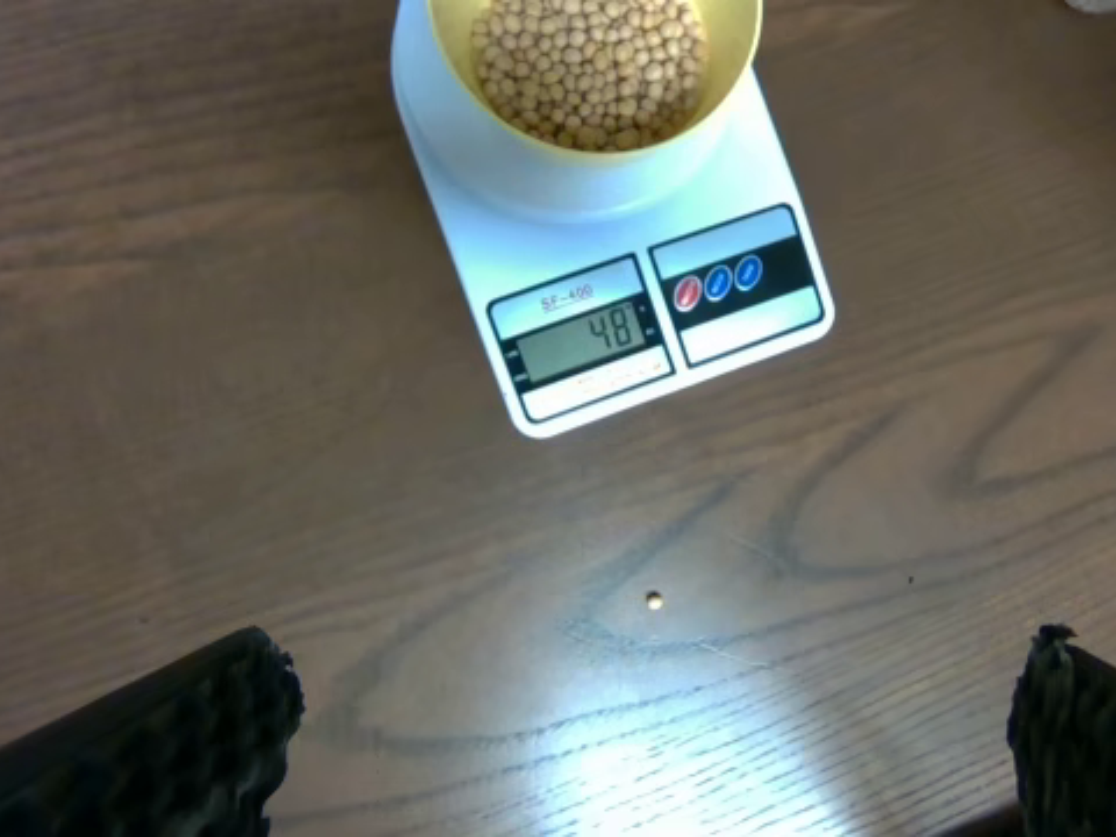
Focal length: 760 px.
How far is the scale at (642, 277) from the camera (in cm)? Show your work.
True size ≈ 15.1 cm
Edge pixels: (444, 231), (768, 113)
Size in the image = sqrt((768 - 444)^2 + (231 - 113)^2) = 345 px
Distance = focal length * true size / size in the image = 760 * 15.1 / 345 = 33.3 cm
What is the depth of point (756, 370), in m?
0.354
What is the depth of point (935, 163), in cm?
37.0
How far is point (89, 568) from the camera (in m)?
0.315
